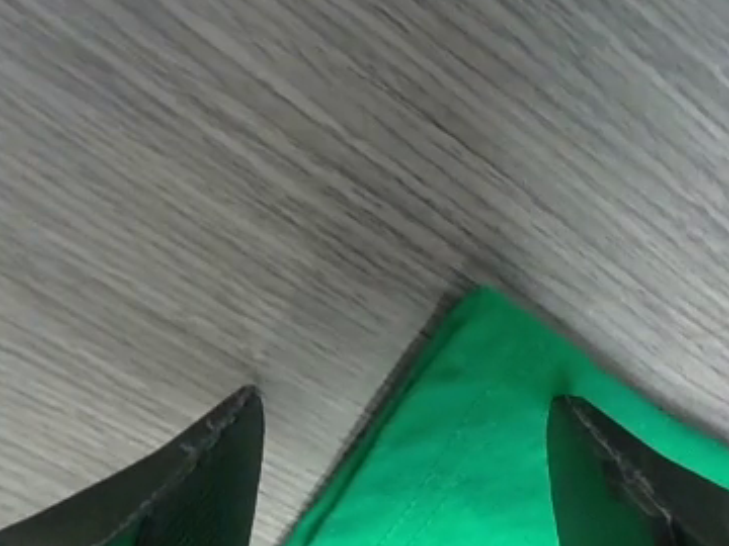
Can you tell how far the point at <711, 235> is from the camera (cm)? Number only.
14.3
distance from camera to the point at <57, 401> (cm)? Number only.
15.1
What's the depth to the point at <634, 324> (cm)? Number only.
15.0
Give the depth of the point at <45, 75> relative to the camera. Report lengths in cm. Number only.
12.9
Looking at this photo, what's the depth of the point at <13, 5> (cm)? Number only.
12.5
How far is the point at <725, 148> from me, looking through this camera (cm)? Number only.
13.7
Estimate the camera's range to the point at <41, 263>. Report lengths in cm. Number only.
14.1
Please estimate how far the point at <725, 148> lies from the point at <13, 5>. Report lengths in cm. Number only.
11.8
